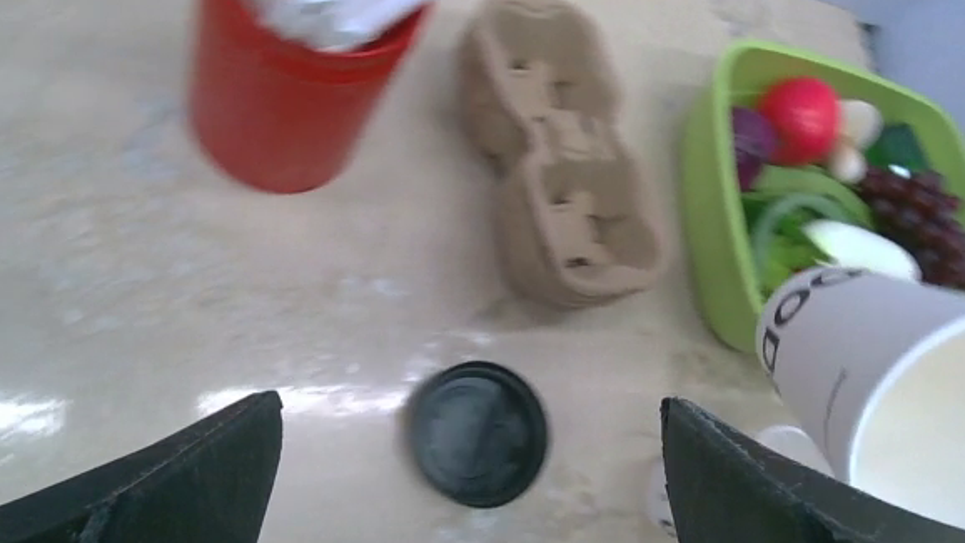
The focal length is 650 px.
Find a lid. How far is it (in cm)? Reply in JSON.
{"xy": [478, 420], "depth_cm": 42.7}
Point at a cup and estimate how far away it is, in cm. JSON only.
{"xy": [900, 375], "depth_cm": 18.7}
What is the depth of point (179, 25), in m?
0.407
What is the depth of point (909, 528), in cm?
7.7
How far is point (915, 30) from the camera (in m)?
0.785
